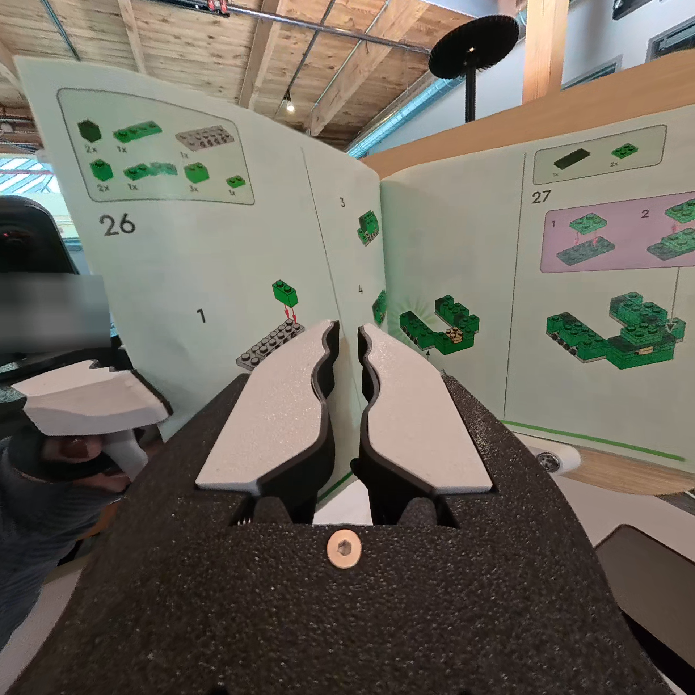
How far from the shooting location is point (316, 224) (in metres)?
0.16

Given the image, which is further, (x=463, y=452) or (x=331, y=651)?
(x=463, y=452)

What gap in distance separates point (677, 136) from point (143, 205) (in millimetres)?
244

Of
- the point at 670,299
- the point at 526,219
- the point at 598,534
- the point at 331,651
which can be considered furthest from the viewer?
the point at 598,534

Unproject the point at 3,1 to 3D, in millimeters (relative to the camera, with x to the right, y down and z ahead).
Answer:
(-3035, -3051, 2572)

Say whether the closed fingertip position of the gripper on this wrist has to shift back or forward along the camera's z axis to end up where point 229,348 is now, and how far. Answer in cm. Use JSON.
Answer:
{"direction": "back", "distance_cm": 2.6}

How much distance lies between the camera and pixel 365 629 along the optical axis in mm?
41

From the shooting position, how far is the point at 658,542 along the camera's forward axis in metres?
0.28

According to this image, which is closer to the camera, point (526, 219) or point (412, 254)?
point (526, 219)

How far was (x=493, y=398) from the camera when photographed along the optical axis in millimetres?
191

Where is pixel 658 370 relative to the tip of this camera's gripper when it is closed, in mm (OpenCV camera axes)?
(160, 21, 6)

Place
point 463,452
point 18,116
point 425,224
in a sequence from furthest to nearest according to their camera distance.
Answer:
point 18,116 → point 425,224 → point 463,452

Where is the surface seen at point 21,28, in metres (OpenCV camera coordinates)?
(-3.173, -3.113, 2.842)

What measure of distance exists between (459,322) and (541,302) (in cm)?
4.9

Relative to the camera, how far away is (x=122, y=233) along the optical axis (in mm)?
91

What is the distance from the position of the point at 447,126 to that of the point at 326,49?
180.7 centimetres

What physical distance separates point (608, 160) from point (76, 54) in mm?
5310

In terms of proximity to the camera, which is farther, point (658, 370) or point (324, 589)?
point (658, 370)

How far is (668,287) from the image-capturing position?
0.485 ft

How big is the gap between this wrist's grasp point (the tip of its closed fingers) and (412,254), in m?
0.12

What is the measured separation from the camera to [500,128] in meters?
0.19

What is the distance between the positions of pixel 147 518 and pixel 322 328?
80mm

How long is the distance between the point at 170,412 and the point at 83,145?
0.270ft

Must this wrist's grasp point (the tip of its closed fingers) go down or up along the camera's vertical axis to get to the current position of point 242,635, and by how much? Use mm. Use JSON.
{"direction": "down", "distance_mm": 50}

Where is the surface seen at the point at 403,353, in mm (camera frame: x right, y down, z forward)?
(20, 2, 105)

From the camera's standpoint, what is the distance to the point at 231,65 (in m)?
3.66

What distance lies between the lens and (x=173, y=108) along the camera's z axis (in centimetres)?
9.9
